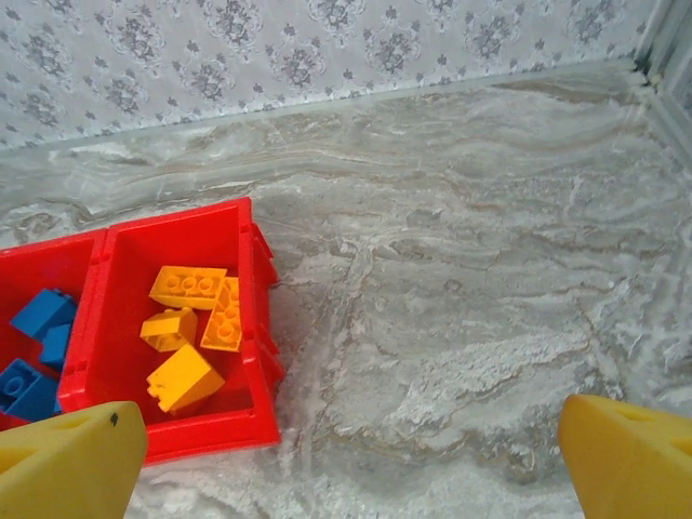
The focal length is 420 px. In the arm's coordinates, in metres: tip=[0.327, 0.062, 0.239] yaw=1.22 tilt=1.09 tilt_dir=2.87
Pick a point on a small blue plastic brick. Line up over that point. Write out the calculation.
Small blue plastic brick: pixel (27, 391)
Spot straight below the gripper: (406, 518)
Error right in the picture ≈ -0.266 m
Error up in the picture ≈ 0.081 m
Picture right, in the arm's axes = (cos(yaw), sin(yaw)) = (cos(1.22), sin(1.22)) = (0.344, 0.939)
Picture up, in the arm's axes = (-sin(yaw), cos(yaw)) = (-0.939, 0.344)
Move = error right * picture right + error up * picture up = -0.266 * (0.344, 0.939) + 0.081 * (-0.939, 0.344) = (-0.168, -0.222) m
Target = tip + move = (0.327, 0.062) + (-0.168, -0.222) = (0.159, -0.160) m
Distance to move = sqrt((-0.168)^2 + (-0.222)^2) = 0.278 m
Lined up before moving (within 0.02 m)? 0.278 >= 0.02, so no
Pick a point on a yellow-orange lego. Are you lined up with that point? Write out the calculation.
Yellow-orange lego: pixel (181, 287)
Spot straight below the gripper: (406, 518)
Error right in the picture ≈ -0.178 m
Error up in the picture ≈ 0.176 m
Picture right, in the arm's axes = (cos(yaw), sin(yaw)) = (cos(1.22), sin(1.22)) = (0.344, 0.939)
Picture up, in the arm's axes = (-sin(yaw), cos(yaw)) = (-0.939, 0.344)
Move = error right * picture right + error up * picture up = -0.178 * (0.344, 0.939) + 0.176 * (-0.939, 0.344) = (-0.226, -0.107) m
Target = tip + move = (0.327, 0.062) + (-0.226, -0.107) = (0.101, -0.045) m
Distance to move = sqrt((-0.226)^2 + (-0.107)^2) = 0.250 m
Lined up (within 0.02 m)? 0.250 >= 0.02, so no
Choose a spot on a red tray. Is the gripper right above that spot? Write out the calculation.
Red tray: pixel (109, 364)
Spot straight below the gripper: (406, 518)
Error right in the picture ≈ -0.193 m
Error up in the picture ≈ 0.090 m
Picture right, in the arm's axes = (cos(yaw), sin(yaw)) = (cos(1.22), sin(1.22)) = (0.344, 0.939)
Picture up, in the arm's axes = (-sin(yaw), cos(yaw)) = (-0.939, 0.344)
Move = error right * picture right + error up * picture up = -0.193 * (0.344, 0.939) + 0.090 * (-0.939, 0.344) = (-0.151, -0.150) m
Target = tip + move = (0.327, 0.062) + (-0.151, -0.150) = (0.176, -0.088) m
Distance to move = sqrt((-0.151)^2 + (-0.150)^2) = 0.213 m
Lined up (within 0.02 m)? 0.213 >= 0.02, so no
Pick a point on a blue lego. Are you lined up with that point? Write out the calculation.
Blue lego: pixel (56, 340)
Spot straight below the gripper: (406, 518)
Error right in the picture ≈ -0.270 m
Error up in the picture ≈ 0.128 m
Picture right, in the arm's axes = (cos(yaw), sin(yaw)) = (cos(1.22), sin(1.22)) = (0.344, 0.939)
Picture up, in the arm's axes = (-sin(yaw), cos(yaw)) = (-0.939, 0.344)
Move = error right * picture right + error up * picture up = -0.270 * (0.344, 0.939) + 0.128 * (-0.939, 0.344) = (-0.213, -0.209) m
Target = tip + move = (0.327, 0.062) + (-0.213, -0.209) = (0.114, -0.147) m
Distance to move = sqrt((-0.213)^2 + (-0.209)^2) = 0.298 m
Lined up (within 0.02 m)? 0.298 >= 0.02, so no
